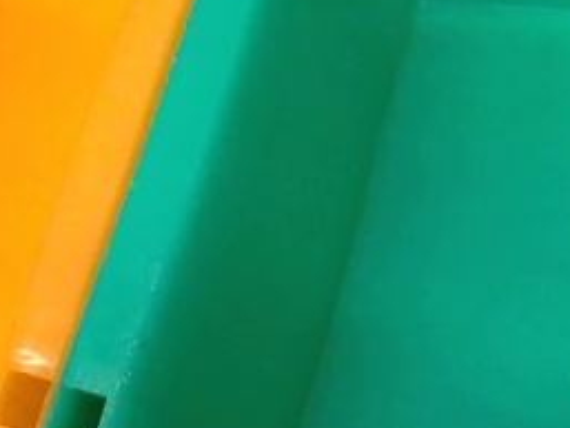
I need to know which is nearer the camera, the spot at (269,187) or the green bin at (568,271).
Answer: Pretty sure it's the spot at (269,187).
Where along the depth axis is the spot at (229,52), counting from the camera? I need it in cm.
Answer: 11.7cm.
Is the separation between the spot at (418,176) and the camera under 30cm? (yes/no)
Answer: Yes
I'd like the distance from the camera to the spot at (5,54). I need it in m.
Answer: Close to 0.231m.
